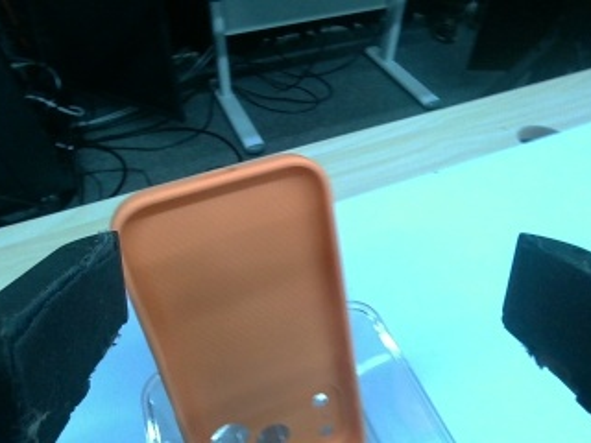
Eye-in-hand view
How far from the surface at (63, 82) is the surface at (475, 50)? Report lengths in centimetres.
Looks like 139.4 centimeters.
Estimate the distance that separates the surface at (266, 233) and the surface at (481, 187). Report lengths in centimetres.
24.5 centimeters
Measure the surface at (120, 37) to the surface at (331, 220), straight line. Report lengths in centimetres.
It comes to 124.4 centimeters.
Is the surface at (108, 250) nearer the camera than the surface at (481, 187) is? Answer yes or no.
Yes
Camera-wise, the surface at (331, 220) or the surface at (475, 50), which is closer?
the surface at (331, 220)
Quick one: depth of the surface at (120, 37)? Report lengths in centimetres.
114.2 centimeters.
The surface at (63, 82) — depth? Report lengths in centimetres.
Its depth is about 125.1 centimeters.
